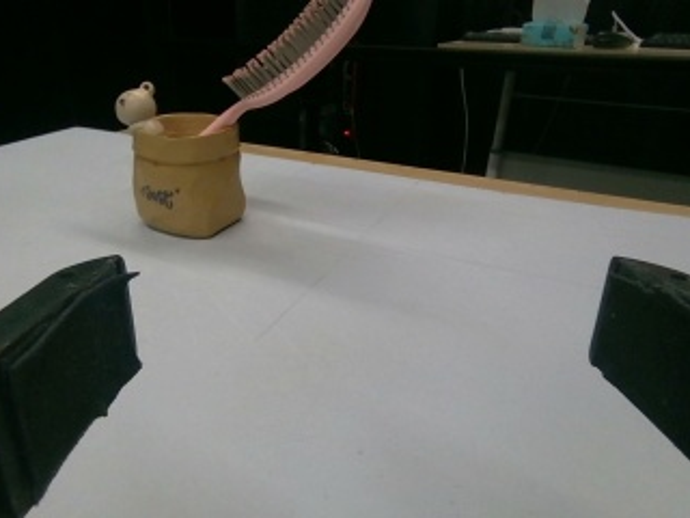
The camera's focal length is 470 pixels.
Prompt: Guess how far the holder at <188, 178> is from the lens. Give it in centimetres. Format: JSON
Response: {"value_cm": 32.0}

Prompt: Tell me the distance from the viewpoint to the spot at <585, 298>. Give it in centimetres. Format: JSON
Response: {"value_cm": 27.9}

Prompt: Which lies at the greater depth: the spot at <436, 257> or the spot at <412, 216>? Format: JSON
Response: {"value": "spot at <412, 216>"}

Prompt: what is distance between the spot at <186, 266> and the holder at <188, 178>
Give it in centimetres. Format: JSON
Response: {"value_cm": 6.2}

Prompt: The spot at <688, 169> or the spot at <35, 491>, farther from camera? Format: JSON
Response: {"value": "spot at <688, 169>"}

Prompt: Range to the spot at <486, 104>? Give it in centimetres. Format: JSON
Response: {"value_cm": 162.1}

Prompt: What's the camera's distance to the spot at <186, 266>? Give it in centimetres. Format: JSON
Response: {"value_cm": 30.8}

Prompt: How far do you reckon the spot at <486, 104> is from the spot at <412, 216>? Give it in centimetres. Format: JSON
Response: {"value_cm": 139.6}

